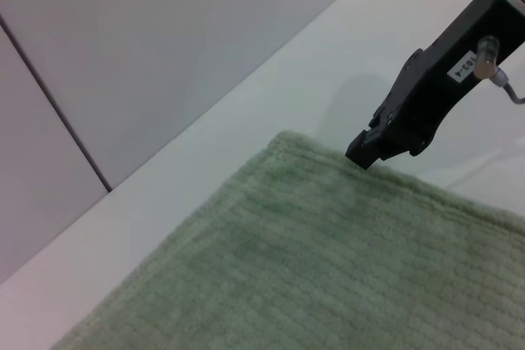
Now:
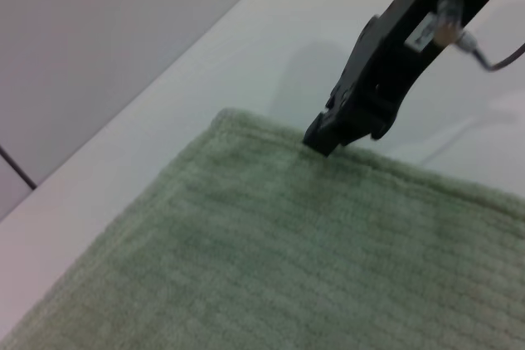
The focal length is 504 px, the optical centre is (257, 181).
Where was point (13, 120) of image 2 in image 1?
[102, 132]
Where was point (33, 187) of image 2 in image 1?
[109, 189]
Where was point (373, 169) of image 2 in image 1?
[414, 192]
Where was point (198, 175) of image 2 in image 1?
[257, 188]
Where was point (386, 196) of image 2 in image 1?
[424, 216]
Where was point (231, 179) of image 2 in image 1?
[286, 193]
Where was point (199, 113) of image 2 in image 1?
[257, 133]
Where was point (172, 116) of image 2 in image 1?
[233, 135]
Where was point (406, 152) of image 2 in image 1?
[444, 179]
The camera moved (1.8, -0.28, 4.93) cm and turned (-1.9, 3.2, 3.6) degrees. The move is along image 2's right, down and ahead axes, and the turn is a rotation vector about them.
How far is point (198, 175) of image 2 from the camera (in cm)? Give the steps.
In image 1: (257, 188)
Lens distortion: small
Without the rotation = (257, 188) rotated by (1.9, -3.2, -3.6) degrees = (229, 172)
Disparity in x = 229 - 198 = 31 px
Pixels from centre = 229 - 257 = -28 px
Depth = (focal length * move right - pixels from centre * move ahead) / disparity = (504 * 1.8 - (-28) * 4.93) / 31 = (907.2 - (-138.04)) / 31 = 1045.24 / 31 = 33.7 cm
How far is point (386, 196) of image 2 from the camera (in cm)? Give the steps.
In image 1: (424, 216)
Lens distortion: small
Without the rotation = (424, 216) rotated by (1.9, -3.2, -3.6) degrees = (394, 189)
Disparity in x = 394 - 386 = 8 px, too small to triangulate
Estimated depth: about 29.8 cm
